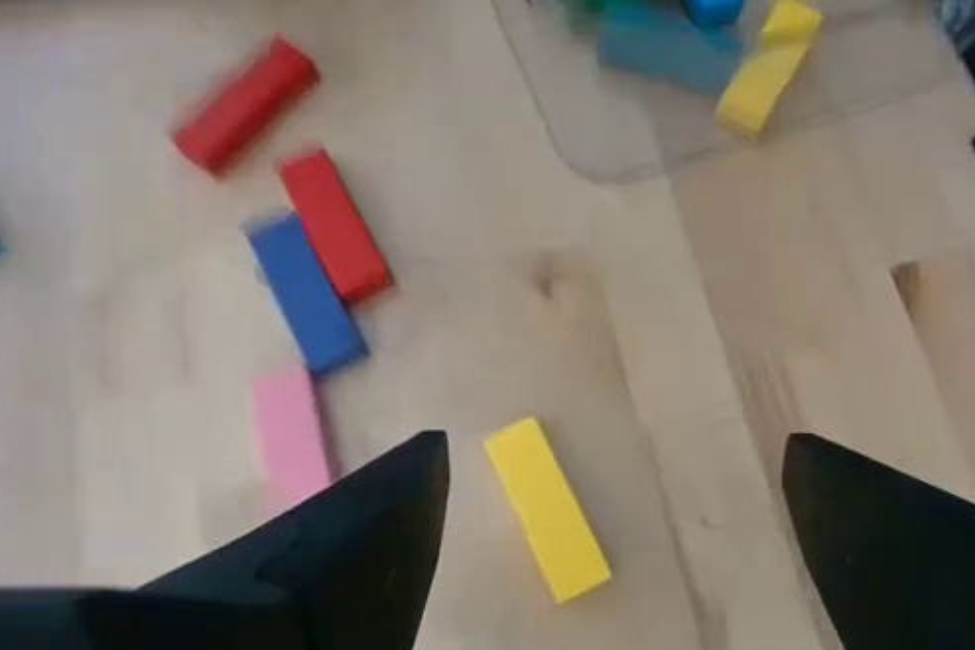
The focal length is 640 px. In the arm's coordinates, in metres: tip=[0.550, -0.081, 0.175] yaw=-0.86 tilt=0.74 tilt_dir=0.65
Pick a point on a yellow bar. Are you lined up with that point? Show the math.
Yellow bar: at (548, 511)
Going straight down, the gripper lands at: (565, 556)
Offset right in the image: about -0.007 m
Offset up in the image: about 0.018 m
Image right, in the arm's axes = (cos(yaw), sin(yaw)) = (cos(-0.86), sin(-0.86)) = (0.652, -0.758)
Image up, in the arm's axes = (-sin(yaw), cos(yaw)) = (0.758, 0.652)
Move = offset right * image right + offset up * image up = -0.007 * (0.652, -0.758) + 0.018 * (0.758, 0.652) = (0.009, 0.017) m
Goal = tip + move = (0.550, -0.081) + (0.009, 0.017) = (0.559, -0.064) m
Distance to move = sqrt(0.009^2 + 0.017^2) = 0.019 m
Lined up (within 0.02 m)? 0.019 < 0.02, so yes
